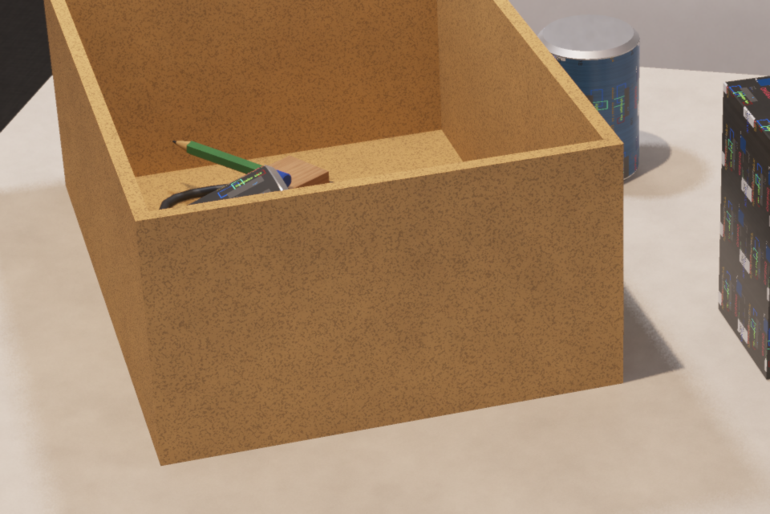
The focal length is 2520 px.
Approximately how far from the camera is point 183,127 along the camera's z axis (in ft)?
6.17

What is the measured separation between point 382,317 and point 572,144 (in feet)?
0.57

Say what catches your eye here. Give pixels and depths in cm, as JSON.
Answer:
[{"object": "pencil", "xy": [224, 159], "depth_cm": 180.2}]

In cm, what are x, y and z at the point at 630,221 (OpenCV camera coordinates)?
(17.5, -2.5, 179.8)

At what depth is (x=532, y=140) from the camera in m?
1.69

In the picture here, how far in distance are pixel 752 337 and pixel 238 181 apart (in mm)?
351

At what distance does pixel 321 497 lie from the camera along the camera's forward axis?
1.51m

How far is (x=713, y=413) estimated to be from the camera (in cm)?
157.1

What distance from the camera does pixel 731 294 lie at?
5.407 ft

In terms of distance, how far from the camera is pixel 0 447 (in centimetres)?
157.2

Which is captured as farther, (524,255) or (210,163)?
(210,163)

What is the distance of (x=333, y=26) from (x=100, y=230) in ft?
0.95

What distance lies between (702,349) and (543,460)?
166 mm

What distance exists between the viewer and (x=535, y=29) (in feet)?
7.10

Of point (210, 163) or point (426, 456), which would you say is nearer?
point (426, 456)

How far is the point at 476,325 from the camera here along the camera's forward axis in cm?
155.8

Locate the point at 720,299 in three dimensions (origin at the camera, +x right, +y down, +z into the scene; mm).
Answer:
(223, 28, 1674)

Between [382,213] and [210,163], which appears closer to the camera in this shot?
[382,213]
